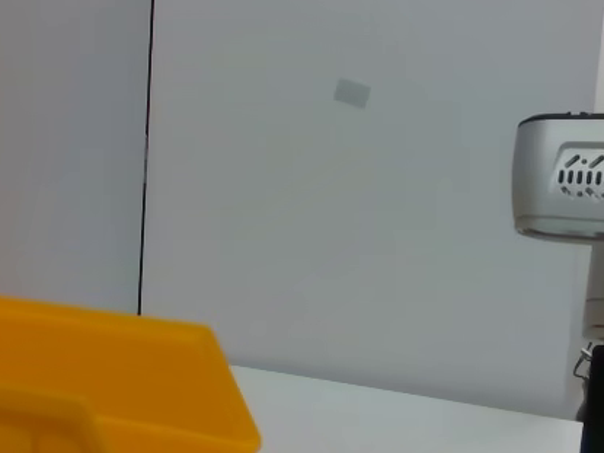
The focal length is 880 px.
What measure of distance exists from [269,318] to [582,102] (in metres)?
0.336

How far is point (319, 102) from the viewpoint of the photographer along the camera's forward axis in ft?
2.653

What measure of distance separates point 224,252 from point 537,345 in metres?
0.295

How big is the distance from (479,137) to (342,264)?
166mm

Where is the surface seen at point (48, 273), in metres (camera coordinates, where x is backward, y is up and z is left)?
(-0.721, -0.038, 0.208)

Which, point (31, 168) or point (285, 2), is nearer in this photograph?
point (31, 168)

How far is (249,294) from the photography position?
84.5 centimetres

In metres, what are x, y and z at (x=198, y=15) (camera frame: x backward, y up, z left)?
(-0.830, 0.199, 0.097)

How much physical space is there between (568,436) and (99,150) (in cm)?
45.7

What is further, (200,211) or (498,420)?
(200,211)

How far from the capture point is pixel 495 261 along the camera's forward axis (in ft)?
2.564

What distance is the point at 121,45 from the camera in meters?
0.801

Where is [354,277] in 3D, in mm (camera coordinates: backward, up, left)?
(-816, -47, -48)

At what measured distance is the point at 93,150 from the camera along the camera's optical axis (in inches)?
30.46

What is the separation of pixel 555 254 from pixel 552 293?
0.112 ft

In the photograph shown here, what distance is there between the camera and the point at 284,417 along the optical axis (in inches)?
27.96

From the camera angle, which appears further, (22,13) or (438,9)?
(438,9)

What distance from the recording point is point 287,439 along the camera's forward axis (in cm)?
66.4

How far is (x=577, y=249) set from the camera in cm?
76.2

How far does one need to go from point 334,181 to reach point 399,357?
0.561ft

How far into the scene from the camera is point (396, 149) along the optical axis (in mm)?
794
